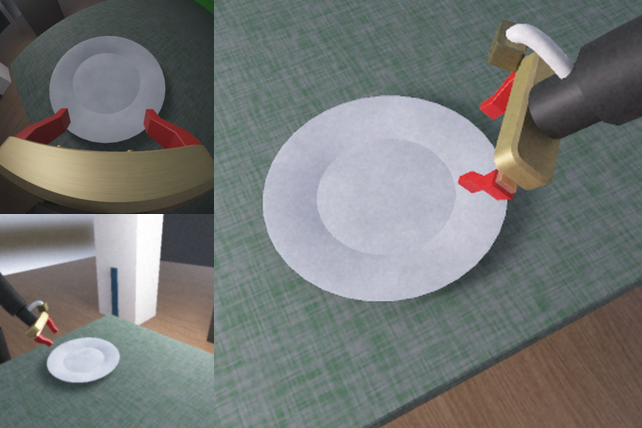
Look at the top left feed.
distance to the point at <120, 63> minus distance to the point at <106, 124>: 3.3 centimeters
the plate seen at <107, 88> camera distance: 22.2 centimeters
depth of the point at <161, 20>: 27.8 centimeters
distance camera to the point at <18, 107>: 95.3 centimeters
